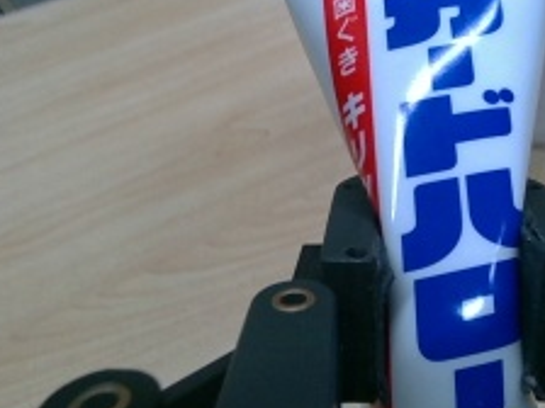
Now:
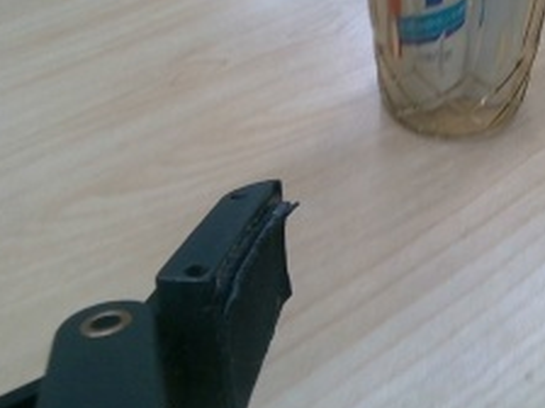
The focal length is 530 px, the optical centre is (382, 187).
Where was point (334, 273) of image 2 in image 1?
hidden
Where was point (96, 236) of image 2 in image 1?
[149, 316]
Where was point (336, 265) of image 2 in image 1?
hidden
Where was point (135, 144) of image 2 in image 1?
[183, 219]
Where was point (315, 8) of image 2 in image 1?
hidden
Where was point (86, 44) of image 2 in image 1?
[136, 100]
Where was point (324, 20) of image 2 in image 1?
hidden
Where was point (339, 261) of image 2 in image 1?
hidden
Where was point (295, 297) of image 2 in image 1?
hidden
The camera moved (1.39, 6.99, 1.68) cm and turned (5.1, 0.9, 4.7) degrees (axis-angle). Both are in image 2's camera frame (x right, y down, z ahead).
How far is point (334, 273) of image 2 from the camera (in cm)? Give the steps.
In image 1: hidden, so can't triangulate
Estimated depth ≈ 20.5 cm
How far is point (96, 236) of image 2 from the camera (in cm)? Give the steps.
In image 1: (149, 316)
Lens distortion: small
With the camera's turn undone = (149, 316) rotated by (-5.1, -0.9, -4.7) degrees = (146, 388)
Shift in y = 388 - 236 = 152 px
Pixels from centre = 388 - 187 = 201 px
Depth = (focal length · move down - pixels from centre · move ahead) / shift = (530 · 6.99 - 201 · 1.68) / 152 = (3704.7 - 337.68) / 152 = 3367.02 / 152 = 22.2 cm
